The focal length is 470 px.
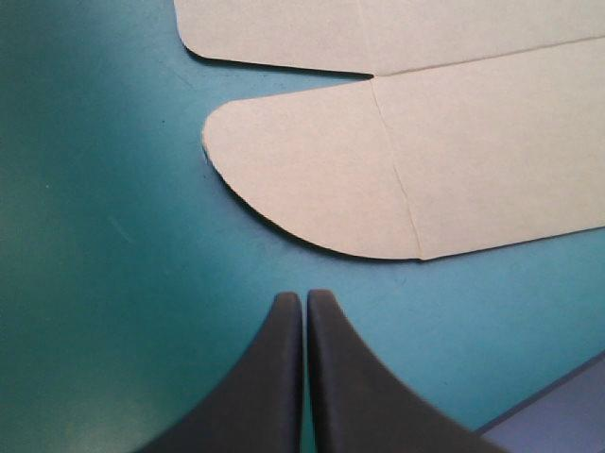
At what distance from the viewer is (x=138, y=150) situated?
0.774 feet

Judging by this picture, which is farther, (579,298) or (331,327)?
(579,298)

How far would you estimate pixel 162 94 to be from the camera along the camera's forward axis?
0.805 ft

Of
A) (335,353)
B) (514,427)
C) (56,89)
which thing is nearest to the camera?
(335,353)

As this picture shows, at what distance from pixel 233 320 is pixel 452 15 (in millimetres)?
197

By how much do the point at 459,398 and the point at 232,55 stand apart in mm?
200

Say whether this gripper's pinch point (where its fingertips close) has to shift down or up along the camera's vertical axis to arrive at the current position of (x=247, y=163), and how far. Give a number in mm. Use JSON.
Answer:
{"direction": "up", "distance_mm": 51}

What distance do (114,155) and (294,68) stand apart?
0.337 ft

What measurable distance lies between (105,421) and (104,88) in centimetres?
16.2

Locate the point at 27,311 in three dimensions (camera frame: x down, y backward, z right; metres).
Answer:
(0.049, -0.213, -0.122)

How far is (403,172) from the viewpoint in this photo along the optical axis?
229 millimetres

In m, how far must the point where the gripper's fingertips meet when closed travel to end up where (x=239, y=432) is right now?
0.059

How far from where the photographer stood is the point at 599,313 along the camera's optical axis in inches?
8.19

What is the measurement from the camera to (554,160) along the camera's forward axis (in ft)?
0.753

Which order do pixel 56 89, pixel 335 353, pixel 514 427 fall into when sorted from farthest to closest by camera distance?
pixel 56 89 > pixel 514 427 > pixel 335 353

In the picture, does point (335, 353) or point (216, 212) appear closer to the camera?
point (335, 353)

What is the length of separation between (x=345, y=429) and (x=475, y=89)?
0.715ft

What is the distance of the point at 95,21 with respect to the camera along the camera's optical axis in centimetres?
26.0

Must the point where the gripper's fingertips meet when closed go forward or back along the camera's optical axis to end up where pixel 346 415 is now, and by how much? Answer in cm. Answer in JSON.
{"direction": "back", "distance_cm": 5.4}

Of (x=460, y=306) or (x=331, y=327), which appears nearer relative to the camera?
(x=331, y=327)

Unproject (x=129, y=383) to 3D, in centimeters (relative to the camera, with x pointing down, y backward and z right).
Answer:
(7.8, -20.3, -7.3)

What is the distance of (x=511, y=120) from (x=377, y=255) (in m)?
0.098

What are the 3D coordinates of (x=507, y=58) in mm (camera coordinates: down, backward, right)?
(-76, -247, 109)

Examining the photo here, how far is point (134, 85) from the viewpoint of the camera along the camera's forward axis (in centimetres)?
24.7

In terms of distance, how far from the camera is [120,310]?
21.3 cm

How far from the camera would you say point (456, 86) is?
243 millimetres

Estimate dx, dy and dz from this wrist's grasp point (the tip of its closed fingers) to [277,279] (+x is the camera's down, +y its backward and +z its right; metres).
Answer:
(0.004, -0.095, -0.011)
